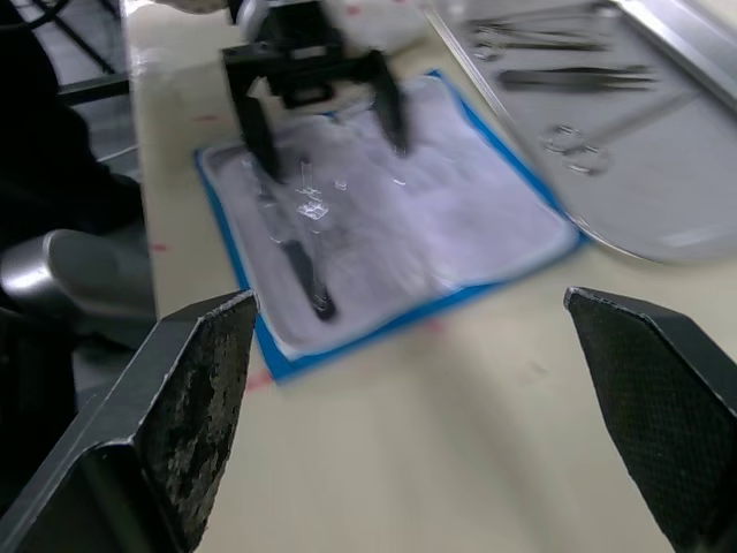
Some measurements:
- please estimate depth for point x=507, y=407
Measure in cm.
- 19.4 cm
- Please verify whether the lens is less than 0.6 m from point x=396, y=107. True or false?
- true
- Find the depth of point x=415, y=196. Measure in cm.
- 25.3 cm
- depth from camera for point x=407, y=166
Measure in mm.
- 265 mm
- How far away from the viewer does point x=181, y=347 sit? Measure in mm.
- 65 mm
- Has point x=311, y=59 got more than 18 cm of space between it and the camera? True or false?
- true
